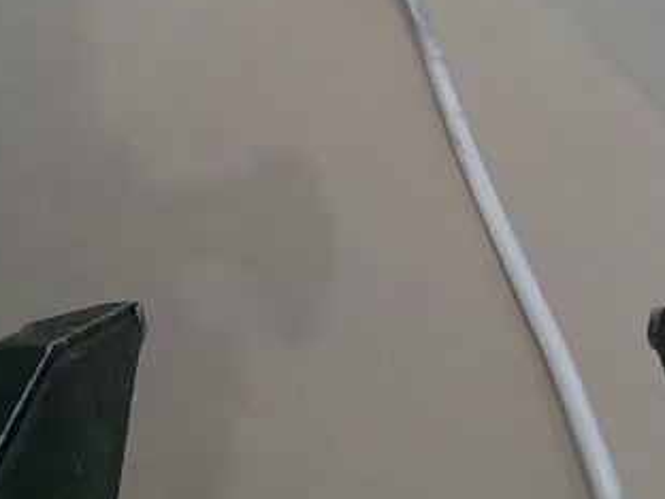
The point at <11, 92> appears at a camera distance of 8.1 inches.
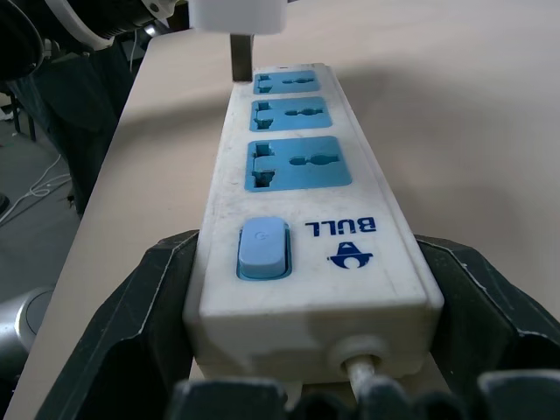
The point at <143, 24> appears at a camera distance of 9.4 inches.
